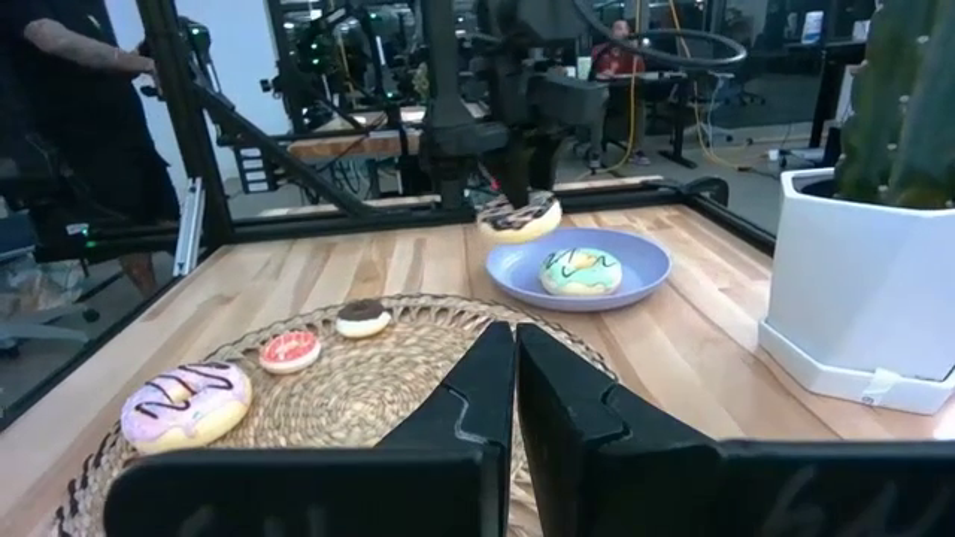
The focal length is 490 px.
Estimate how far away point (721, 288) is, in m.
0.497
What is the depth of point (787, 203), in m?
0.331
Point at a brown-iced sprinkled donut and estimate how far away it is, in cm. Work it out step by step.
Position in the image: (509, 224)
Opposite edges: (478, 224), (562, 212)
Apparent span = sqrt((562 - 478)^2 + (224 - 212)^2) = 85 px
Real span ≈ 8.3 cm
Depth = focal length * real span / apparent span = 490 * 8.3 / 85 = 47.8 cm
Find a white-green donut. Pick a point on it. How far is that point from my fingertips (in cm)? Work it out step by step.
Where the fingertips would meet: pixel (521, 348), depth ≈ 10.9 cm
White-green donut: pixel (582, 273), depth ≈ 48.0 cm
Forward = object depth - fingertip depth = 48.0 - 10.9 = 37.1 cm
Right of the fingertips ≈ 9.6 cm
Down from the fingertips ≈ -1.1 cm
Straight-line distance = sqrt(forward^2 + right^2 + down^2) = sqrt(37.1^2 + 9.6^2 + (-1.1)^2) = 38.3 cm
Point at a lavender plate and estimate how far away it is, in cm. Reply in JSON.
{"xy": [515, 260], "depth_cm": 57.6}
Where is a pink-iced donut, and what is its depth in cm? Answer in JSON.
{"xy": [190, 403], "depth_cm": 32.8}
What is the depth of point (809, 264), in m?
0.328
